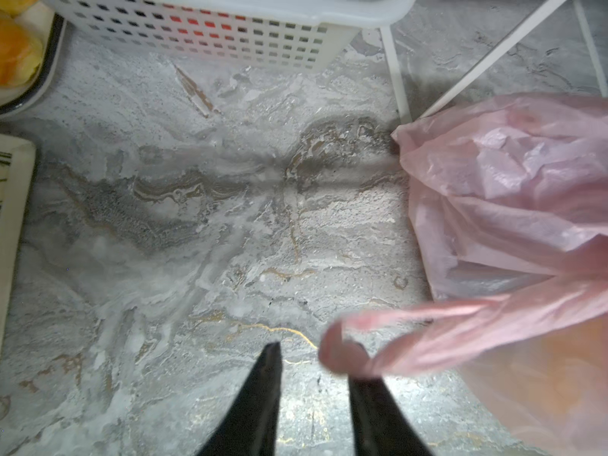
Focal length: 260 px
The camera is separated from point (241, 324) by 8.3 inches.
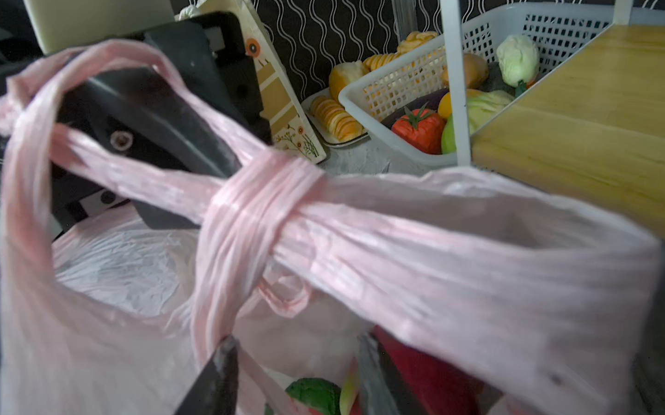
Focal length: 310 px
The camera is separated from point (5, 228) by 3.2 inches.
